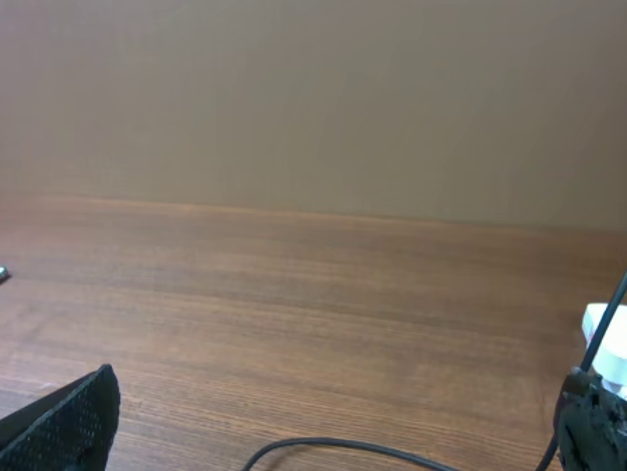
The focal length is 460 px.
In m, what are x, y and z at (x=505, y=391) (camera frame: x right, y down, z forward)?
(0.146, 0.118, 0.336)

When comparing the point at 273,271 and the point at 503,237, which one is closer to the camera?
the point at 273,271

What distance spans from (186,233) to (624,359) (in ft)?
1.66

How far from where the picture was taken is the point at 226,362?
0.38 m

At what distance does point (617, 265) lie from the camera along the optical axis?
0.49 metres

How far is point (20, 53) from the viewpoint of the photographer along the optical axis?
674 mm

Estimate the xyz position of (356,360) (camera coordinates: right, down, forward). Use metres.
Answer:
(0.036, 0.103, 0.376)

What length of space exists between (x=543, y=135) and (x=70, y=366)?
0.55 meters

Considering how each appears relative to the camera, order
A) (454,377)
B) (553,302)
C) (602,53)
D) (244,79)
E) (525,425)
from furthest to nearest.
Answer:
(244,79), (602,53), (553,302), (454,377), (525,425)

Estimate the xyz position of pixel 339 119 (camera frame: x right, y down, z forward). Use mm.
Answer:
(34, -151, 590)

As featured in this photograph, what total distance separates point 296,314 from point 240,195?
0.29m

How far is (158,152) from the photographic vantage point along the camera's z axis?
684 mm

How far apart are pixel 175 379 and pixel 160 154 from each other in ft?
1.35

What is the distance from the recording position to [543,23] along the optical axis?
481 millimetres

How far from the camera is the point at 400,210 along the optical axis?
625 mm

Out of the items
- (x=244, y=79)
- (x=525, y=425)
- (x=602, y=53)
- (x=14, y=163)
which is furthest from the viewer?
(x=14, y=163)

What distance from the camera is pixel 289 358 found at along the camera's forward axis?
1.259 ft

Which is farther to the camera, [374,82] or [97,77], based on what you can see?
[97,77]

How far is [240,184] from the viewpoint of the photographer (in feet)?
2.21

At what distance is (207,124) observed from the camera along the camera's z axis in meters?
0.64

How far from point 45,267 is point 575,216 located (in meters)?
0.66

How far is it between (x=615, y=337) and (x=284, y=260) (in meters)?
0.34

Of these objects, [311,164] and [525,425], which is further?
[311,164]
